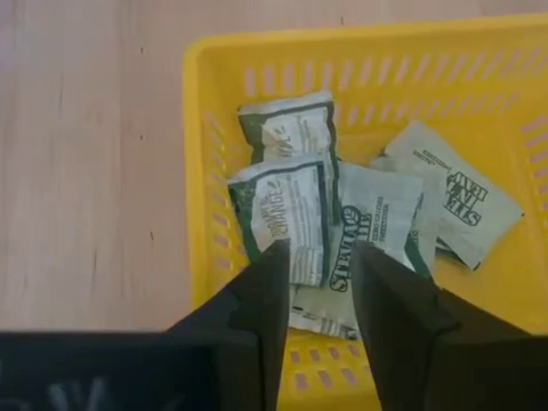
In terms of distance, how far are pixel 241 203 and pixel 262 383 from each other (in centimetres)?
7.8

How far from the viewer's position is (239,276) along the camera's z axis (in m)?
0.081

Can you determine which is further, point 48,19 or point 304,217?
point 48,19

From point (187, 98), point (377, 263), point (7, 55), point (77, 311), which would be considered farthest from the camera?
point (7, 55)

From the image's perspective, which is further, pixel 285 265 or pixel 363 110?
pixel 363 110

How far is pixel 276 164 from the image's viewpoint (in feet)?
0.439

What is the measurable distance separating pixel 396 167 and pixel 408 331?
93 millimetres

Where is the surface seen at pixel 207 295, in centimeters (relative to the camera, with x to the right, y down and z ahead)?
(-1.7, 2.3, 9.6)

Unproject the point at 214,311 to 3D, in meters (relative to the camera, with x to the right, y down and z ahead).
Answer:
(-0.011, 0.019, 0.066)

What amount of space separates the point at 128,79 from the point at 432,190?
0.148 m

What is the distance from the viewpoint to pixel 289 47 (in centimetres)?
11.9

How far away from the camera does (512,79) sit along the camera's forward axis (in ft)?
0.466

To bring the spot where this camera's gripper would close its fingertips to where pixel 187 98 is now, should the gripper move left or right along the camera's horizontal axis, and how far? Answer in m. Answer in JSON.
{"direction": "left", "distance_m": 0.039}

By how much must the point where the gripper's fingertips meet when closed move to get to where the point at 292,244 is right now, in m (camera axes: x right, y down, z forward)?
(-0.007, -0.004, 0.021)

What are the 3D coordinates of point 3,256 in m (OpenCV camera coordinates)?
(-0.112, 0.021, 0.154)

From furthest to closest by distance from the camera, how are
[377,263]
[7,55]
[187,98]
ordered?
[7,55]
[187,98]
[377,263]

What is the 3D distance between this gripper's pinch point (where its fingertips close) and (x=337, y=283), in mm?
24

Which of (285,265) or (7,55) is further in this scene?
(7,55)

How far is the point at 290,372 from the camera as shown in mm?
112

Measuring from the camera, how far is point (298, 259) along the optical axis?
12.9 cm

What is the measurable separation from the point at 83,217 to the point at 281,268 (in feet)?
0.359

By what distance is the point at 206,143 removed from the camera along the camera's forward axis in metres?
0.112

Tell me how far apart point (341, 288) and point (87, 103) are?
0.469 ft

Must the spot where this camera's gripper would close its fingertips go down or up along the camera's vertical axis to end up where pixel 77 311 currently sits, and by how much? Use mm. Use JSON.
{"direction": "down", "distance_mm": 24}

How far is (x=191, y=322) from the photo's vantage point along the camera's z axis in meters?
0.062

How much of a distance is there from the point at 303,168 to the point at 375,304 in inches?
2.35

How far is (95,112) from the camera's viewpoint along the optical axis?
17.3cm
